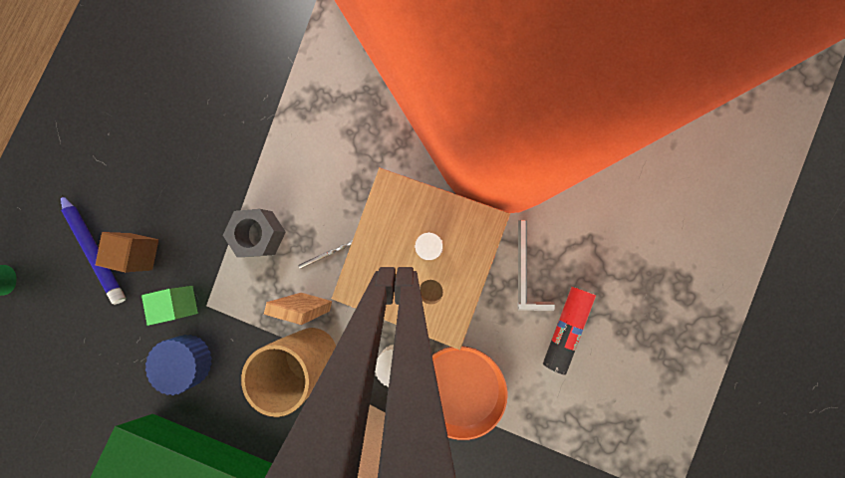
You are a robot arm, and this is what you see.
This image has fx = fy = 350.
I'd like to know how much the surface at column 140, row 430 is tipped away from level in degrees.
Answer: 79 degrees
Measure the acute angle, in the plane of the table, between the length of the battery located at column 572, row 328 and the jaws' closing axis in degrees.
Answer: 70 degrees
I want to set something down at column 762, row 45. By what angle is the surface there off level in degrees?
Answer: 90 degrees
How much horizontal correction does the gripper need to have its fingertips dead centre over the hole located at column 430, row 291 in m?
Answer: 0.018 m
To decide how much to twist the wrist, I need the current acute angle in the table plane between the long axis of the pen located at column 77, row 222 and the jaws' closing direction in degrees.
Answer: 57 degrees
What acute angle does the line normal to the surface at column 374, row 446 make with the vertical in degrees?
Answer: 90 degrees
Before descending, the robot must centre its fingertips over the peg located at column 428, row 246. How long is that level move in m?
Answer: 0.017 m
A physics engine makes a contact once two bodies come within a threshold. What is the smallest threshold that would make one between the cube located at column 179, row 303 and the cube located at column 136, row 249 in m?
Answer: 0.023 m
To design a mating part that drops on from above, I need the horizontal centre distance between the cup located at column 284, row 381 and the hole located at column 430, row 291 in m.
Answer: 0.125 m
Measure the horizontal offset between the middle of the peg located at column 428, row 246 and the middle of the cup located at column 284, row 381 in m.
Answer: 0.141 m
